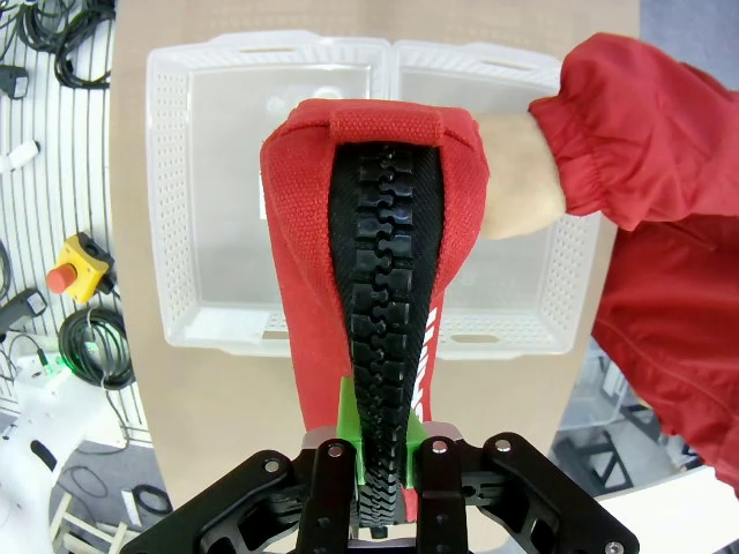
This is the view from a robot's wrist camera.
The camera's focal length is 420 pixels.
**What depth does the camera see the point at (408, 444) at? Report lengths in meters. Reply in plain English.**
The camera is separated from the point at (408, 444) by 0.110 meters.

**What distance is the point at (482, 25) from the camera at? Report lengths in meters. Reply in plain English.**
The point at (482, 25) lies at roughly 0.362 meters from the camera.

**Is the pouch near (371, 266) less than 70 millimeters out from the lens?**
no

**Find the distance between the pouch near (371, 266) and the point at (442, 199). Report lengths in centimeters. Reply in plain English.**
The pouch near (371, 266) and the point at (442, 199) sit about 2.4 centimeters from each other.

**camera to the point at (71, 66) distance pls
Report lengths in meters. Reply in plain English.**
The point at (71, 66) appears at a camera distance of 0.450 meters.

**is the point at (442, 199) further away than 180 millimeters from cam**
no

